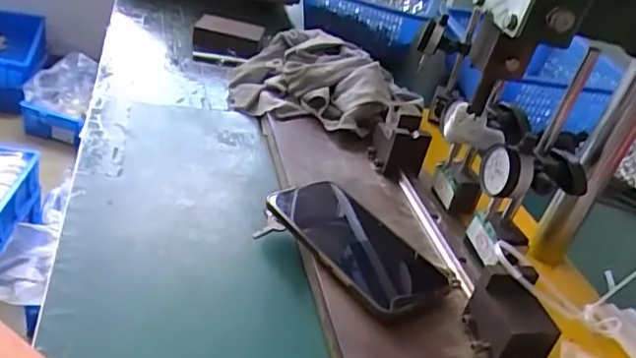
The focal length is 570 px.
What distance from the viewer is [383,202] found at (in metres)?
0.557

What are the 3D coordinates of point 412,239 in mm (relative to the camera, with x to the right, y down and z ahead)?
(84, 54, 511)

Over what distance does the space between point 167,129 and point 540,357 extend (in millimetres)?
433

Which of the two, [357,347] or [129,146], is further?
[129,146]

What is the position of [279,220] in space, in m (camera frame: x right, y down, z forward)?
(-0.035, 0.037, 0.510)

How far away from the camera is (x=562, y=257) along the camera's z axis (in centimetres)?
51.8

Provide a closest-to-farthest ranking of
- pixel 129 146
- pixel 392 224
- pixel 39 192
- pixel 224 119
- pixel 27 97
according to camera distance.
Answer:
1. pixel 392 224
2. pixel 129 146
3. pixel 224 119
4. pixel 39 192
5. pixel 27 97

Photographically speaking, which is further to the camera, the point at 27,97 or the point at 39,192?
the point at 27,97

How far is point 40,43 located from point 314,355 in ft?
8.652

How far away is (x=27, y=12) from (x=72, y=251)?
7.557 ft

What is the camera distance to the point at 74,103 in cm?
203.6

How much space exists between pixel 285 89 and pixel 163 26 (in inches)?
16.07

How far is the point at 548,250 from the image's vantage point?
0.514 m

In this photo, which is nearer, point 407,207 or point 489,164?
point 489,164

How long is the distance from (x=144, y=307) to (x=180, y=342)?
0.037 meters

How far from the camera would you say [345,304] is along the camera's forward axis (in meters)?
0.420

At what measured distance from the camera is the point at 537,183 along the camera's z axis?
16.42 inches

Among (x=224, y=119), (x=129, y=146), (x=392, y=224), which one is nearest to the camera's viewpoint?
(x=392, y=224)

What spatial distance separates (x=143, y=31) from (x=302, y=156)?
54.3 centimetres

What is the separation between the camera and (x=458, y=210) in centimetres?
54.1

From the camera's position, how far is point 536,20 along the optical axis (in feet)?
1.184

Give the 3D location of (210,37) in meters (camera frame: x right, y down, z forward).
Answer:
(-0.175, -0.229, 0.931)

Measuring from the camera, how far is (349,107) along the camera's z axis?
650 mm
